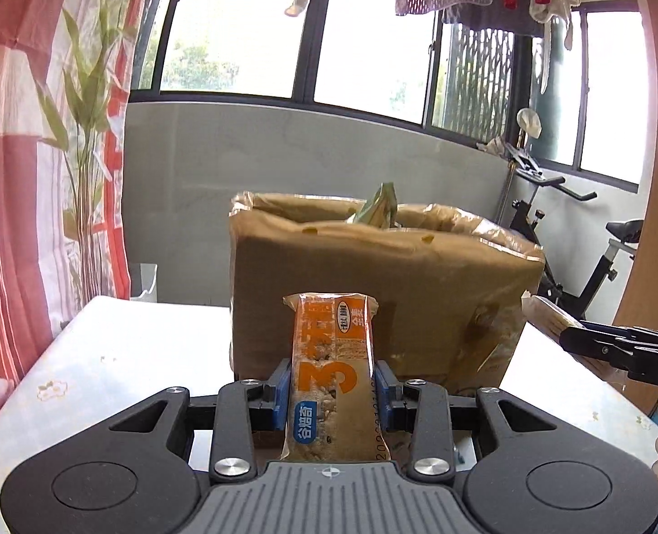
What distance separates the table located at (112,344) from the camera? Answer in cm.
About 41.1 centimetres.

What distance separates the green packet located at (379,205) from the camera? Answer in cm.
About 33.7 centimetres.

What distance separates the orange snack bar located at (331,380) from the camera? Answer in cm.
About 12.9 centimetres.

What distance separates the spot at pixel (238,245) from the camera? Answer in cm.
About 22.6 centimetres.

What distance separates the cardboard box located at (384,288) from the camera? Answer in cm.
About 25.5 centimetres.

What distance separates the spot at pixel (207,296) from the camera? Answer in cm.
About 157.5 centimetres.

